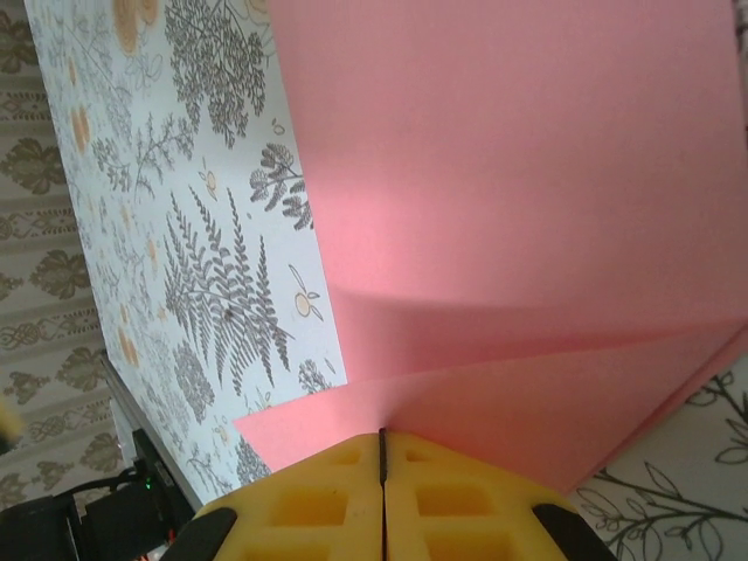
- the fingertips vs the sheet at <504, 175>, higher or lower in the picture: Lower.
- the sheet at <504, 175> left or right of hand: Right.
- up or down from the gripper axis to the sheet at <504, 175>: Move up.
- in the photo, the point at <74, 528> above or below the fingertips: Below.
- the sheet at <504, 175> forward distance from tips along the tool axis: 1 centimetre.
